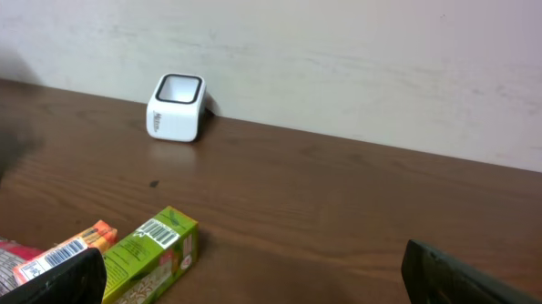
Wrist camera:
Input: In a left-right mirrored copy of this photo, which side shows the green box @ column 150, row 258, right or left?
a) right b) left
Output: a
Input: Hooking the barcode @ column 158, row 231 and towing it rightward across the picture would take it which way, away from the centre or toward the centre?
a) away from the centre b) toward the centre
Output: b
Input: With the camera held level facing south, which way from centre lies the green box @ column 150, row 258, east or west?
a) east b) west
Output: a
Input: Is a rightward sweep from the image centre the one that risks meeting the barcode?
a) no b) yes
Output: a
